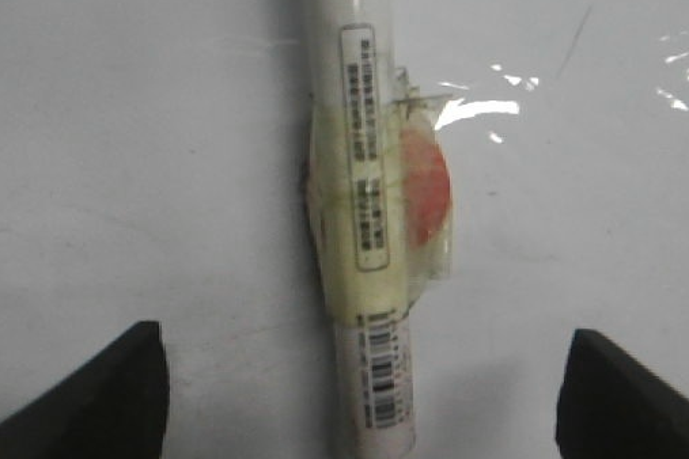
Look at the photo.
In the eye-in-hand camera, how far vertically is the white marker from the gripper's approach line in inches? Use a full sentence.
Answer: On the wrist cam picture, the white marker is away from where the fingers aim, vertically, by 1 inch up.
what depth is the white marker at
Report lengths in inches. Use a full sentence.
Answer: The white marker sits 5 inches from the camera.
